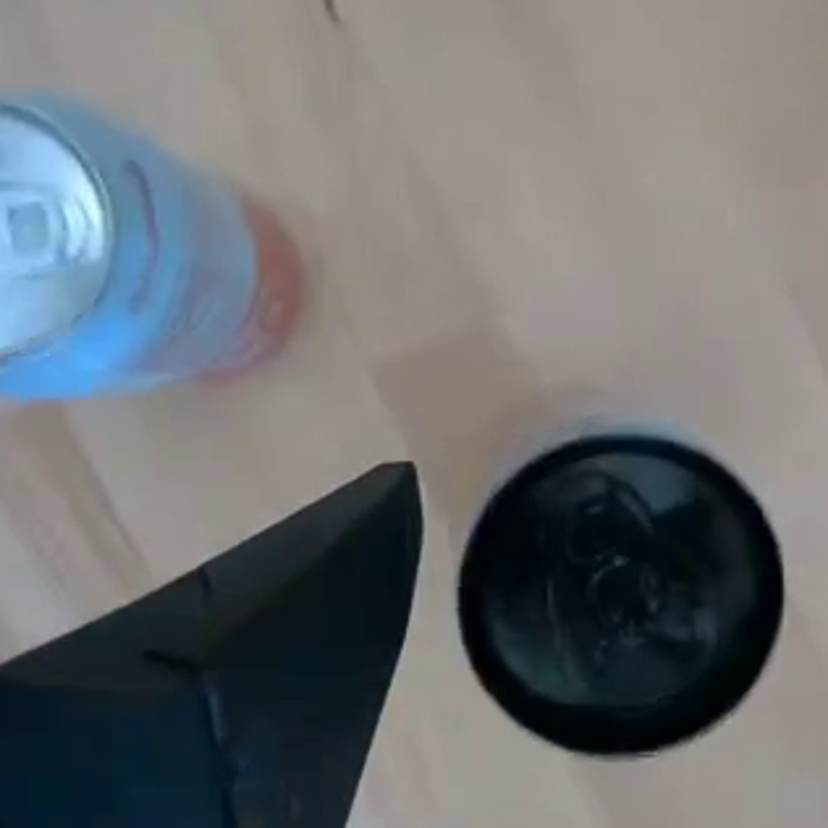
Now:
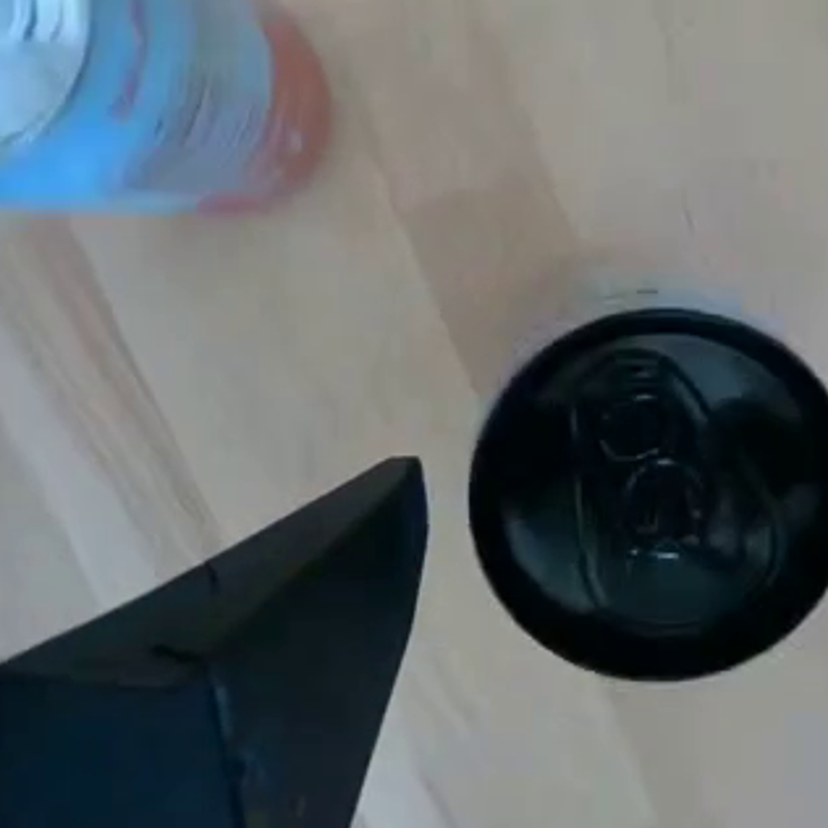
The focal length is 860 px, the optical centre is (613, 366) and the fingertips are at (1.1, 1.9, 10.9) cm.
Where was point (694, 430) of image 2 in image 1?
[642, 534]
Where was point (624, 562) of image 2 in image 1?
[592, 650]
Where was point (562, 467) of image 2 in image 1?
[534, 574]
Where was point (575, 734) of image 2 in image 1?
[547, 815]
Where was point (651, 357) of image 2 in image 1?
[601, 475]
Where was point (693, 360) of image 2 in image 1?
[636, 475]
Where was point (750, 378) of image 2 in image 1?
[685, 486]
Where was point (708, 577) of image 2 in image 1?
[664, 658]
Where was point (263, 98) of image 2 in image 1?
[249, 280]
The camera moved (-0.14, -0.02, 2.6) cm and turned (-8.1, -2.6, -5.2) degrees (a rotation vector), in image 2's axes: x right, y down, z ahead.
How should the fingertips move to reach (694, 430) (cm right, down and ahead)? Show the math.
Match in image 1: (642, 534)
Lens distortion: small
Corrected for the turn = (642, 534) rotated by (8.1, 2.6, 5.2) degrees = (671, 414)
Shift in x = 671 - 694 = -23 px
Pixels from centre = 671 - 613 = 58 px
Depth = (focal length * move right - pixels from centre * move ahead) / shift = (860 * (-0.14) - 58 * 2.6) / (-23) = (-120.4 - 150.8) / (-23) = -271.2 / (-23) = 11.8 cm
Right of the camera = (x - centre x) * depth / focal length = (694 - 613) * 11.8 / 860 = 1.1 cm
Down from the camera = (y - centre y) * depth / focal length = (430 - 366) * 11.8 / 860 = 0.9 cm
Offset = (right, down, depth) - fingertips = (1.1, 0.9, 11.8) - (1.1, 1.9, 10.9) = (0.0, -1.0, 0.9) cm
Would closing now pinch that exact spot? maybe
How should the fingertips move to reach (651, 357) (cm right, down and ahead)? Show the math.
Match in image 1: (601, 475)
Lens distortion: small
Corrected for the turn = (601, 475) rotated by (8.1, 2.6, 5.2) degrees = (636, 353)
Shift in x = 636 - 651 = -15 px
Pixels from centre = 636 - 613 = 23 px
Depth = (focal length * move right - pixels from centre * move ahead) / shift = (860 * (-0.14) - 23 * 2.6) / (-15) = (-120.4 - 59.8) / (-15) = -180.2 / (-15) = 12.0 cm
Right of the camera = (x - centre x) * depth / focal length = (651 - 613) * 12.0 / 860 = 0.5 cm
Down from the camera = (y - centre y) * depth / focal length = (357 - 366) * 12.0 / 860 = -0.1 cm
Offset = (right, down, depth) - fingertips = (0.5, -0.1, 12.0) - (1.1, 1.9, 10.9) = (-0.6, -2.0, 1.1) cm
Would closing now pinch that exact spot? no
